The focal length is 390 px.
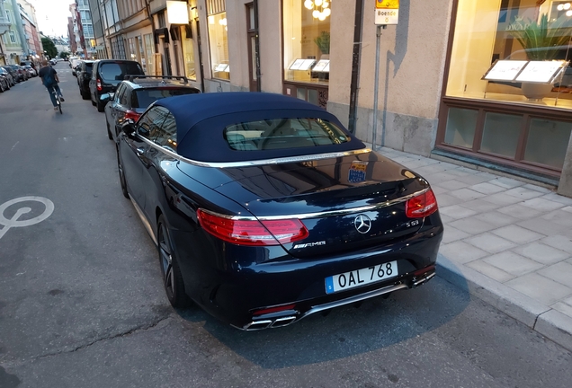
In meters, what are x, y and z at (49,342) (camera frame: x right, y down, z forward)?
(-1.68, 1.06, 2.78)

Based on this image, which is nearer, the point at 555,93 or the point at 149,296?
the point at 149,296

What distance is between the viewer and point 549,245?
12.6 ft

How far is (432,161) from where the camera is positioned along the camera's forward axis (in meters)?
6.85

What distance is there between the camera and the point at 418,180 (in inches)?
112

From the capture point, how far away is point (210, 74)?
1734cm

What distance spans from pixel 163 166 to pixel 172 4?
58.0 ft

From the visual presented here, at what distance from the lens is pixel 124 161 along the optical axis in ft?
16.3

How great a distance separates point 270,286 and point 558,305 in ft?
7.42

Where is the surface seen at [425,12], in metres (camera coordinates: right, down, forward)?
(2.34, -3.05, 6.55)

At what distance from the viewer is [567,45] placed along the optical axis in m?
5.43

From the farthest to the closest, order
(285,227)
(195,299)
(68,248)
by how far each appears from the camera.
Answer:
(68,248) → (195,299) → (285,227)

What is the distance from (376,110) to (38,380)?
643 cm

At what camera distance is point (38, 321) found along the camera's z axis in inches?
119

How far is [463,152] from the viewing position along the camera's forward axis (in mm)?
6621

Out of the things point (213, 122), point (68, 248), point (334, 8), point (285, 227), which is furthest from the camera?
point (334, 8)

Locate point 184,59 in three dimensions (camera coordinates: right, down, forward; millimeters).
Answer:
(-5355, -7116, 20719)

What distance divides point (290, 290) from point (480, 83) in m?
5.82

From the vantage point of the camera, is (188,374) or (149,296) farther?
(149,296)

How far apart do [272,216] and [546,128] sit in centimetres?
507

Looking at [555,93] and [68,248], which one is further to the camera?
[555,93]

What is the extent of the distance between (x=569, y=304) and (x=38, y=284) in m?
4.42

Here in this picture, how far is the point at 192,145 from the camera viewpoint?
3.12m
